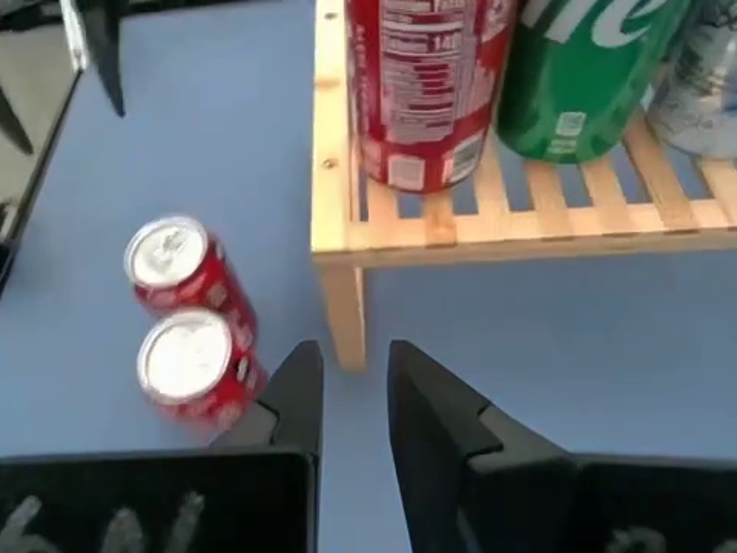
On the wrist camera, does the arm need to shift up or down to be pointed dead at the green can near (591, 43)?
up

From the wrist camera, does the green can near (591, 43) show up left or right of the gripper?
right

What distance is the placed red can near (200, 370) from the robot's fingertips?
6.5 inches

